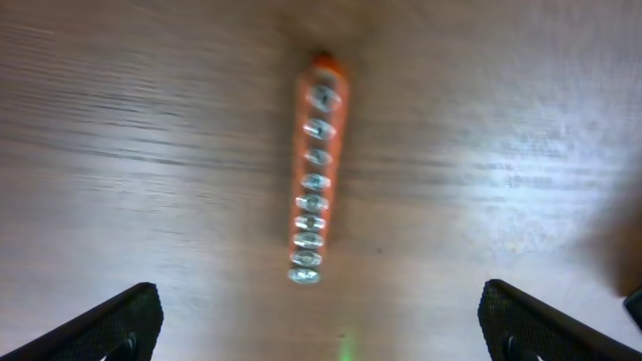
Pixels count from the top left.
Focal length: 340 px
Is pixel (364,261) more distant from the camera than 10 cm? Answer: Yep.
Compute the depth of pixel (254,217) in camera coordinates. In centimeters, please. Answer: Approximately 18.5 cm.
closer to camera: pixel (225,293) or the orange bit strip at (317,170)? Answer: The orange bit strip at (317,170).
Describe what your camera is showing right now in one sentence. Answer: A narrow orange-red strip with a row of shiny metallic round shapes lies on a brown, glossy, wood-like surface, with dark gripper fingers at the lower edges of the view.
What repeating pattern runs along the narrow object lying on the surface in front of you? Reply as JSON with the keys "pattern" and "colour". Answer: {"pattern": "a single row of shiny round shapes", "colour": "silver"}
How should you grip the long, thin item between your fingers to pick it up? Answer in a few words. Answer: Across its narrow width, near the middle.
